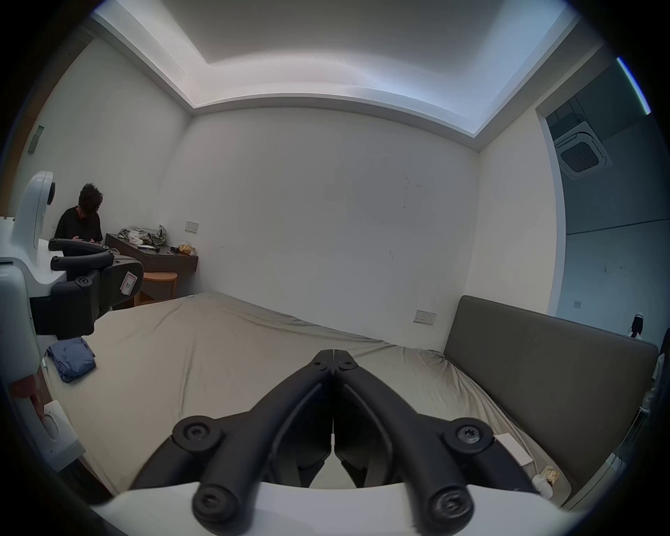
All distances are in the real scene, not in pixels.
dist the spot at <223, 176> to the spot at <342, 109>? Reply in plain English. A string stretched from the spot at <223, 176> to the spot at <342, 109> would measure 125 centimetres.
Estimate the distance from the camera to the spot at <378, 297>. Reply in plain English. The camera is separated from the spot at <378, 297> by 144 centimetres.
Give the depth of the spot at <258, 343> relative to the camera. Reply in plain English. Along the camera's viewing axis, the spot at <258, 343> is 92 centimetres out.
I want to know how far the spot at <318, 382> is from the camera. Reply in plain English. The spot at <318, 382> lies at roughly 8 centimetres from the camera.
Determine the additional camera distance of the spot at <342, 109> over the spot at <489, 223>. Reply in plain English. Relative to the spot at <489, 223>, the spot at <342, 109> is further back by 22 centimetres.
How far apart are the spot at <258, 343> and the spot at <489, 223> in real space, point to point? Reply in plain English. Measured in 3D, the distance from the spot at <258, 343> to the spot at <489, 223> is 176 centimetres.
